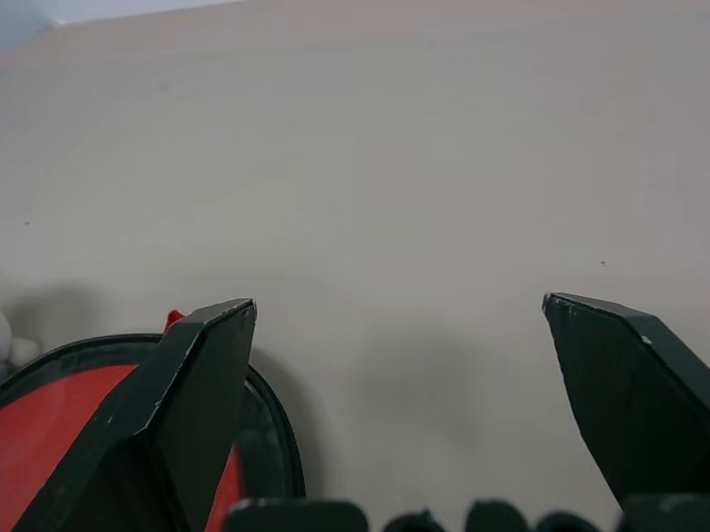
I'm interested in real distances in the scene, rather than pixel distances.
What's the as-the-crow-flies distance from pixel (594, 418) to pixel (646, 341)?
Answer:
0.021 m
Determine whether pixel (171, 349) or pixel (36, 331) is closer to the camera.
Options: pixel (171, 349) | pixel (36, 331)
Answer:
pixel (171, 349)
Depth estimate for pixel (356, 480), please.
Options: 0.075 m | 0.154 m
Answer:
0.154 m
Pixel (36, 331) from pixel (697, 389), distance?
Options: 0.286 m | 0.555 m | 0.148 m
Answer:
0.286 m
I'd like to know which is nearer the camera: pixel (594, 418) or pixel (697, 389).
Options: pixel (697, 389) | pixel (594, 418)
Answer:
pixel (697, 389)
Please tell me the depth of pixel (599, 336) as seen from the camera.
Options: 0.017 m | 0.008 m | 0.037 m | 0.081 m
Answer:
0.081 m
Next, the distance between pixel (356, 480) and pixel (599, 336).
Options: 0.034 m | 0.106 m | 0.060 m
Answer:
0.106 m
